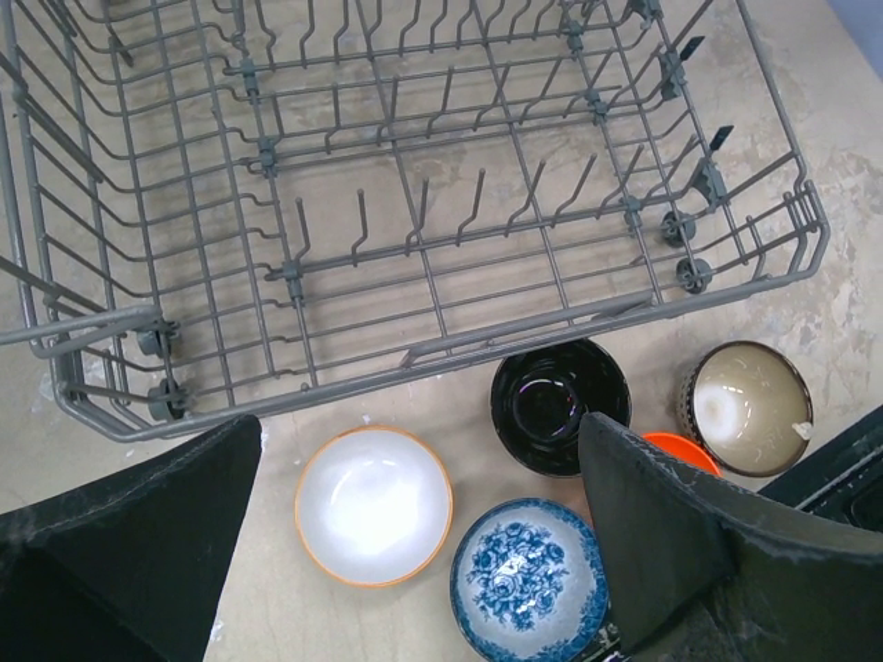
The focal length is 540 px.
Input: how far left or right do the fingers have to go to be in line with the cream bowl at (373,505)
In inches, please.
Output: 2.0 inches to the left
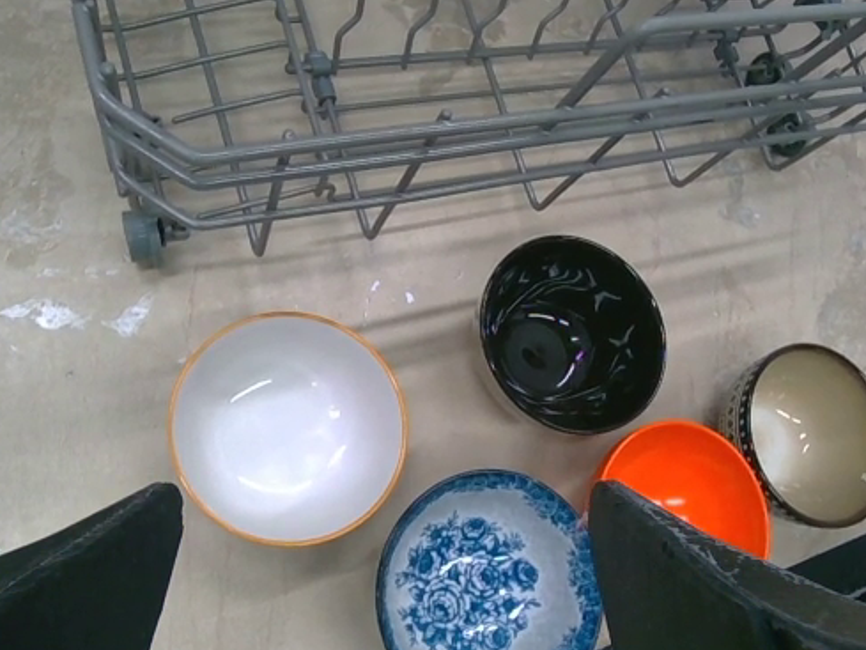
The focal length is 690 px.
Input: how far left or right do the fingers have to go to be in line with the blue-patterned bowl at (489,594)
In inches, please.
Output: 1.8 inches to the right
